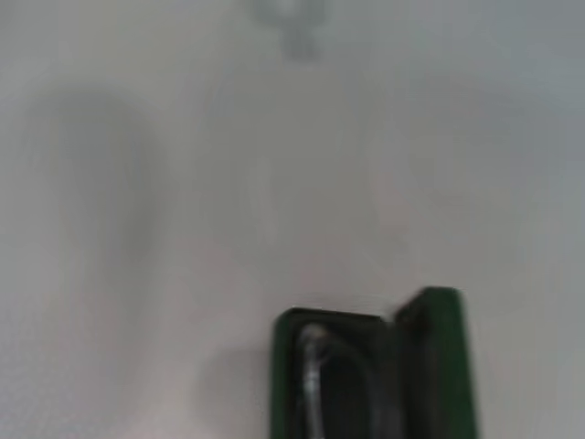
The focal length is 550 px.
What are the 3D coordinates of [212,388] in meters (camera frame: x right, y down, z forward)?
(-0.042, 0.082, 0.271)

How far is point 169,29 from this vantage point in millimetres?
335

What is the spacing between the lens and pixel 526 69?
0.459m

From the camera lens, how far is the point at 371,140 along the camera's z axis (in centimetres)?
37.0

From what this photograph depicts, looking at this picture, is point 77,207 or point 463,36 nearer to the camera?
point 77,207

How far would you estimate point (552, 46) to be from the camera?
0.483 metres

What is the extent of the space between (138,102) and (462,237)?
22.2cm

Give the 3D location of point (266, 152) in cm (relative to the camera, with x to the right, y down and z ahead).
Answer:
(-1.9, -4.1, 33.4)

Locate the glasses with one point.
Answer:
(313, 366)

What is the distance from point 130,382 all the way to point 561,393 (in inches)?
10.52

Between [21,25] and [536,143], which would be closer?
[21,25]

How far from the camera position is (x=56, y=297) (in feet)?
0.846

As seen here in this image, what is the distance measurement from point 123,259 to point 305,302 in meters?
0.099

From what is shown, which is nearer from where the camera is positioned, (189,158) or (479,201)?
(189,158)

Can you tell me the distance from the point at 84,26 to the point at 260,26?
4.31 inches

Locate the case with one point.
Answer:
(442, 366)

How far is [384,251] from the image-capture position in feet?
1.121

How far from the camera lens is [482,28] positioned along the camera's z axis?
0.455 metres

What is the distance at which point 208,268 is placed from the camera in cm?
29.3
